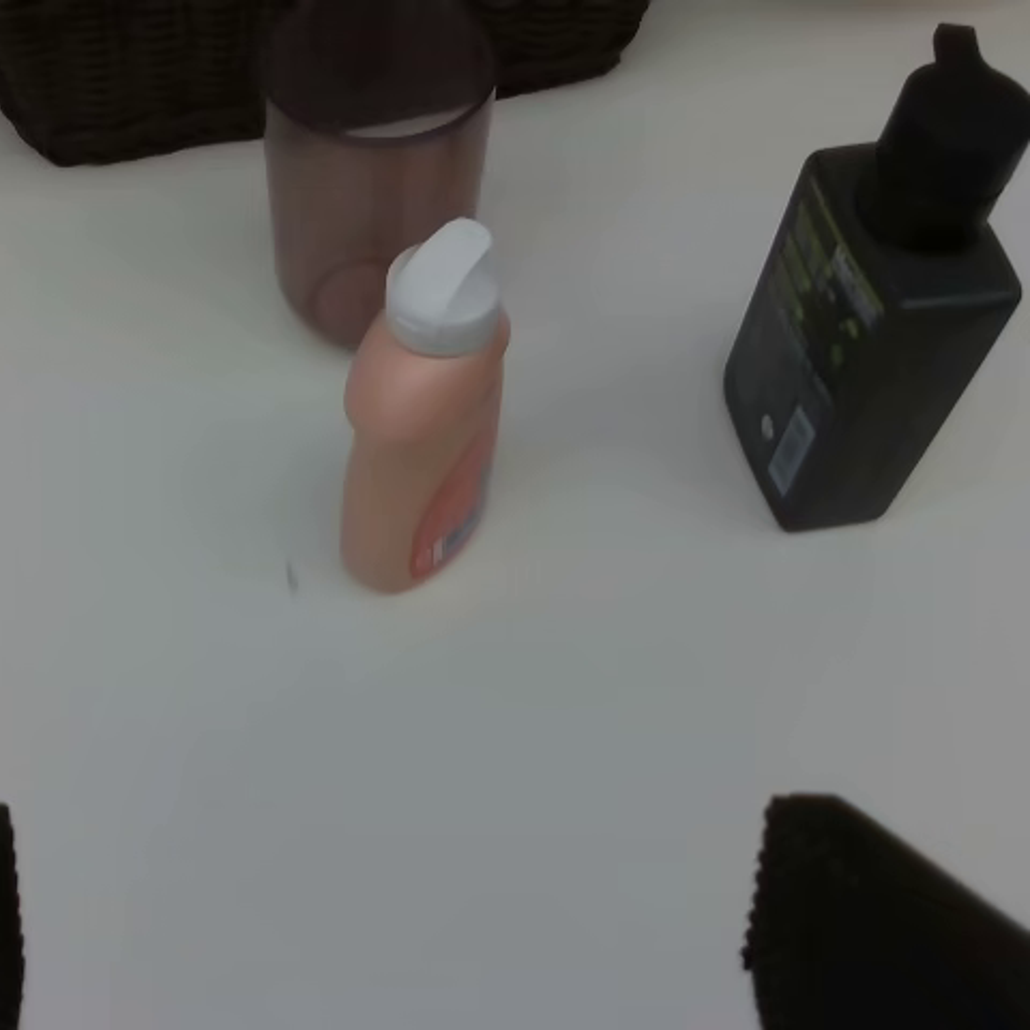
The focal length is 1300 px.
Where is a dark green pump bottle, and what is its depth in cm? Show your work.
Position in the image: (889, 288)
Opposite edges: (783, 218), (988, 348)
Apparent span = √((988 − 783)² + (348 − 218)²) = 243 px
True span ≈ 6.6 cm
Distance from the camera = focal length × true span ÷ apparent span = 1300 × 6.6 ÷ 243 = 35.3 cm
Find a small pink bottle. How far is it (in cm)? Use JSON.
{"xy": [421, 402], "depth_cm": 31.9}
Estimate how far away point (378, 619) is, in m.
0.396
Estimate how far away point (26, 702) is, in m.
0.375
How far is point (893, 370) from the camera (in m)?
0.338
